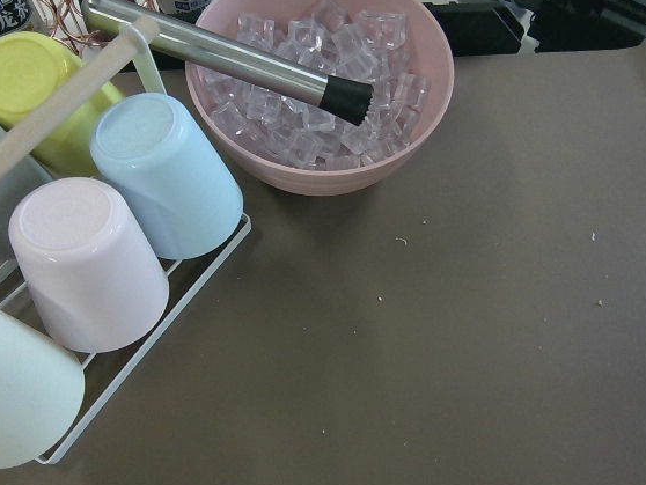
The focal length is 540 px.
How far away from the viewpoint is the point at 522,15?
65.1 centimetres

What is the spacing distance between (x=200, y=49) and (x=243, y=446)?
0.913 ft

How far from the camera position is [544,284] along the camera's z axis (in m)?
0.440

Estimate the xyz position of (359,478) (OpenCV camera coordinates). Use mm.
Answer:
(26, 166, 375)

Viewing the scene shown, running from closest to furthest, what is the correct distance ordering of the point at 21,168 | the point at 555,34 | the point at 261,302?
1. the point at 21,168
2. the point at 261,302
3. the point at 555,34

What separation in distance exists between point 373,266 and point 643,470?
0.815 feet

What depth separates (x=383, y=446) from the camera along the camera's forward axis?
15.13 inches

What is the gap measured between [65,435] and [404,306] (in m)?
0.264

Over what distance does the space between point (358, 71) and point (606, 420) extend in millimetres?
329

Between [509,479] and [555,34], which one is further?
[555,34]

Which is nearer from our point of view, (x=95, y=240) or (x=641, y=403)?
(x=95, y=240)

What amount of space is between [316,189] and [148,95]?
0.135 metres

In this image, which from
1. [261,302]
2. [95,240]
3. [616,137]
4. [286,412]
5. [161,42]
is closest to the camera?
[95,240]

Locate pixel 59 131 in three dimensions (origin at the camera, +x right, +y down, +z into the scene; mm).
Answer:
(-157, -66, 324)

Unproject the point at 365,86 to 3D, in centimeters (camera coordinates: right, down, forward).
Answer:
(3.1, -11.5, 39.8)

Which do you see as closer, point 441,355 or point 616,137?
point 441,355

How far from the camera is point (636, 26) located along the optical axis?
549 millimetres

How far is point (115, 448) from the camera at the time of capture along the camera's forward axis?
1.234ft

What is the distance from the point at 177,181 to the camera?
29.9cm

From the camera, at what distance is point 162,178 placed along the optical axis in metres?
0.294

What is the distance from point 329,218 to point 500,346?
17.2 centimetres

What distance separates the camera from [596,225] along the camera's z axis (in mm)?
464

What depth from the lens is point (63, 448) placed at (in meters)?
0.372
